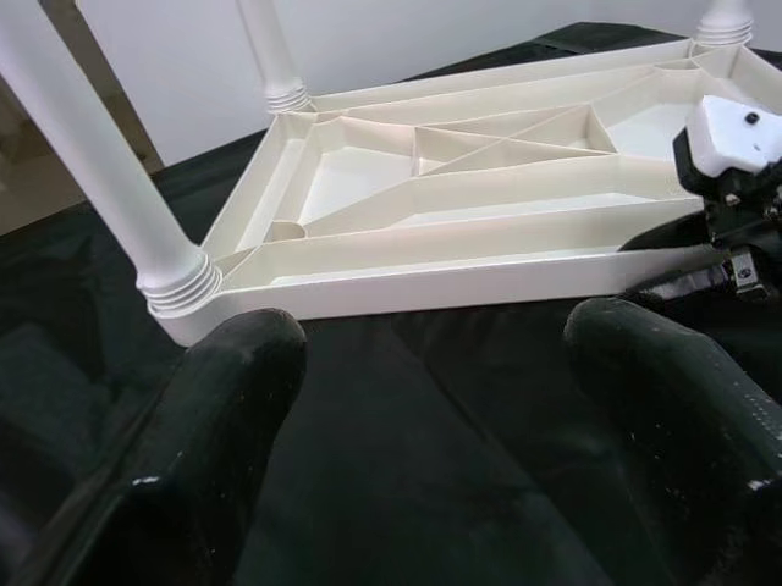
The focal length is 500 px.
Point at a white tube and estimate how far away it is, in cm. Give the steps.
Location: (286, 94)
Edge pixels: (255, 59), (288, 49)
Size in pixels = √((288 − 255)² + (59 − 49)²) = 34 px
True size ≈ 3.3 cm
Depth = focal length × true size ÷ size in pixels = 500 × 3.3 ÷ 34 = 48.5 cm
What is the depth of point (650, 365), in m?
0.073
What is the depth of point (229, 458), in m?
0.065
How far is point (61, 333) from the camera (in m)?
0.362
